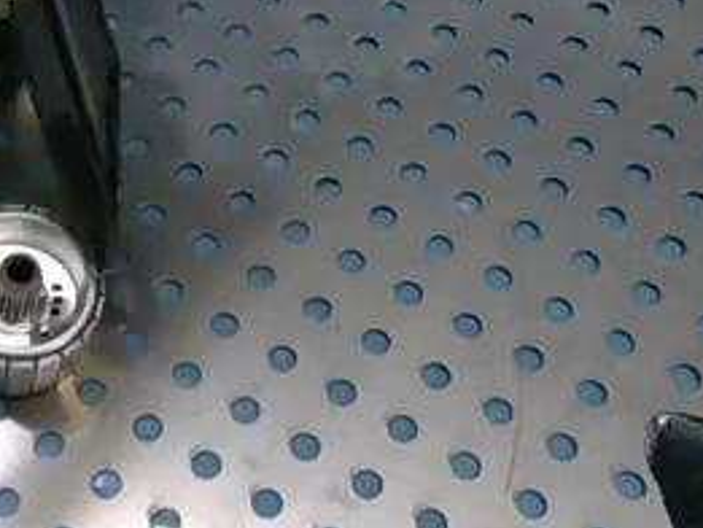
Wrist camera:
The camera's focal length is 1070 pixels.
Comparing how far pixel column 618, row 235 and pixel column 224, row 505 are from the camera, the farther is pixel column 618, row 235.
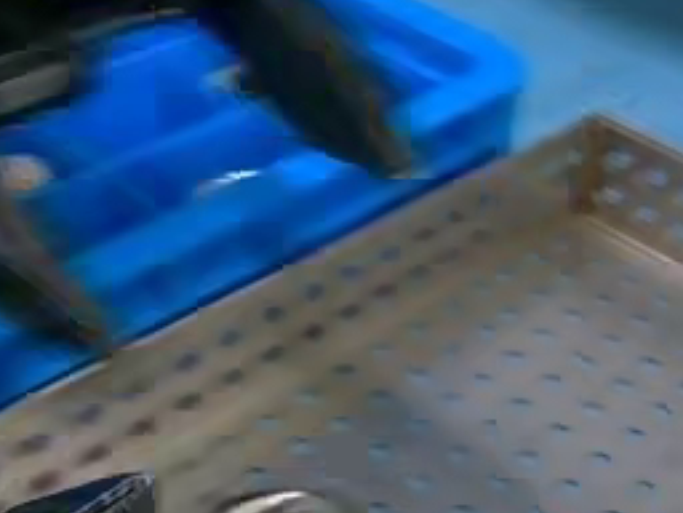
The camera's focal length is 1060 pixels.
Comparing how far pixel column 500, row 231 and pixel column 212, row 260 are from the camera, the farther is pixel column 500, row 231.
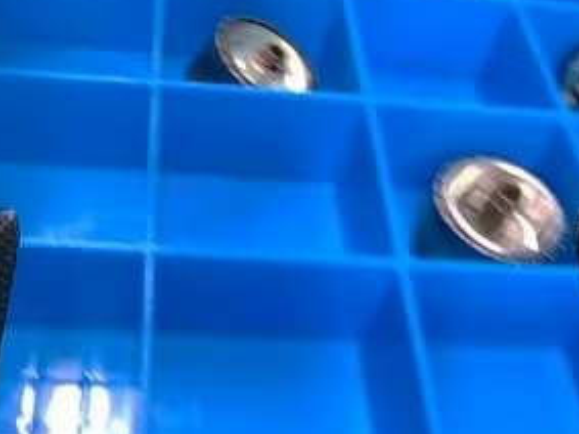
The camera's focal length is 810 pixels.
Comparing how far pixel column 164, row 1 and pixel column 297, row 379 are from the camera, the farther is pixel column 164, row 1.
